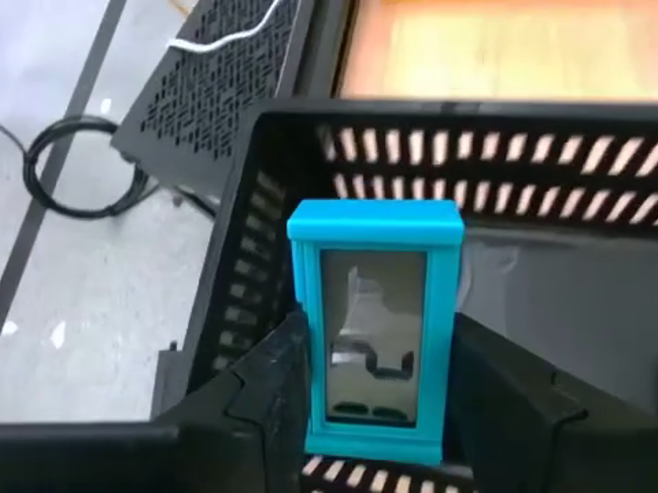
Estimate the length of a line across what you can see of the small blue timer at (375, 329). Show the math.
Physical span ≈ 6.0 cm
Opposite edges: (375, 200), (375, 458)
Span in the image = 458 − 200 = 258 px
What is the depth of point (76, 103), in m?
1.42
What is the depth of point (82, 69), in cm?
146.2
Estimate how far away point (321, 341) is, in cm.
9.9
